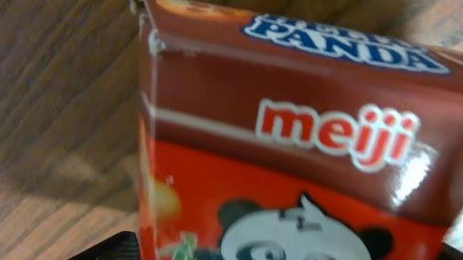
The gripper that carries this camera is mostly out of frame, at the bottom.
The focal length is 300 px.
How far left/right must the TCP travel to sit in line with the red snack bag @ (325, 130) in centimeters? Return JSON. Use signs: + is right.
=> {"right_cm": 0.9}
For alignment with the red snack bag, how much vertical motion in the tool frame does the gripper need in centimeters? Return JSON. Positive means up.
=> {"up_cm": 5.5}
